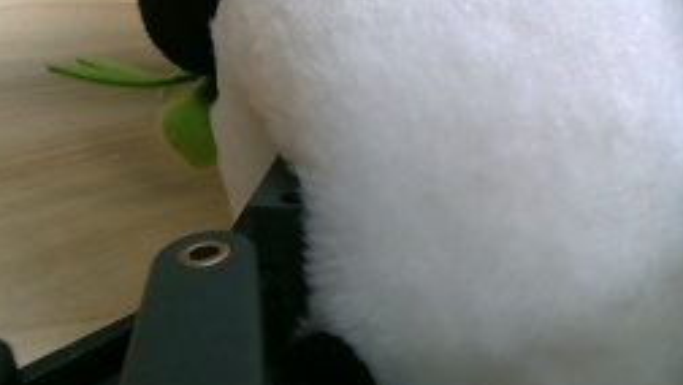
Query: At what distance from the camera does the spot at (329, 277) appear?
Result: The camera is separated from the spot at (329, 277) by 0.082 metres.
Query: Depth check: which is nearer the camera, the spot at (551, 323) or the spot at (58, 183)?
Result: Between the spot at (551, 323) and the spot at (58, 183), the one closer to the camera is the spot at (551, 323).
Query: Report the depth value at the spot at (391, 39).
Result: The spot at (391, 39) sits 0.076 metres from the camera.
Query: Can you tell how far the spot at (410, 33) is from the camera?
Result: The distance between the lens and the spot at (410, 33) is 0.076 metres.
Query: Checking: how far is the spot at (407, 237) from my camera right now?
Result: The spot at (407, 237) sits 0.078 metres from the camera.
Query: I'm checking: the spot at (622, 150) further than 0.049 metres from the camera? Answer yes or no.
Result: yes
